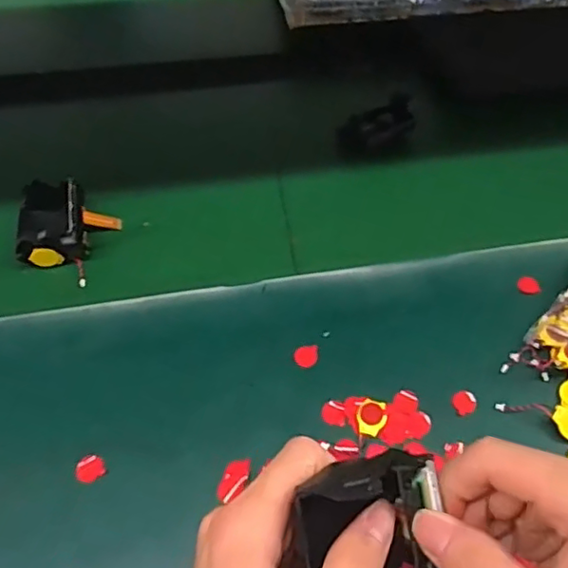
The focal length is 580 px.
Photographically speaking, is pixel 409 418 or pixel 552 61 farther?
pixel 552 61

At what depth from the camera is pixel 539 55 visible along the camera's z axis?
0.667 meters

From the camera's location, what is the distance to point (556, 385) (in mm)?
407

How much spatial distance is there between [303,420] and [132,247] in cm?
21.2

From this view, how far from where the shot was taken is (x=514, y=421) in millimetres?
391

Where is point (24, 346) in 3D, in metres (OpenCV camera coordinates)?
(-0.180, 0.042, 0.428)

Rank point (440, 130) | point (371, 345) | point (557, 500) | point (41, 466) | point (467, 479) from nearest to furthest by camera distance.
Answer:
point (557, 500) < point (467, 479) < point (41, 466) < point (371, 345) < point (440, 130)

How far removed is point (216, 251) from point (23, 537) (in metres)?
0.240

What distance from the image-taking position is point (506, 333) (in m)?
0.429

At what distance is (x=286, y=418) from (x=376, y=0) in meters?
0.500

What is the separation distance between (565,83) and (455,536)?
23.94 inches

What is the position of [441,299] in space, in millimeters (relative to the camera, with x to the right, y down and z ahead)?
(122, 12, 445)

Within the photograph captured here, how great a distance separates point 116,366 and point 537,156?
1.307 feet

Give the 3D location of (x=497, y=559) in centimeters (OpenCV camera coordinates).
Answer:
(7.9, 10.2, 21.9)

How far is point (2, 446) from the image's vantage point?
398 mm

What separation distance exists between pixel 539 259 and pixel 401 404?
6.87 inches

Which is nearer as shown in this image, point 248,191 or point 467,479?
point 467,479

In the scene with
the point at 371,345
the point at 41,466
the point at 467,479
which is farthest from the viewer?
the point at 371,345

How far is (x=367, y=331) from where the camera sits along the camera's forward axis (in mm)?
436

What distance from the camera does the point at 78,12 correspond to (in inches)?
36.58

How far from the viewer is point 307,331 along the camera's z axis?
0.438 metres

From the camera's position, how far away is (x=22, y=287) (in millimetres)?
493

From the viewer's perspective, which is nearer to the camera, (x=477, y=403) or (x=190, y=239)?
(x=477, y=403)
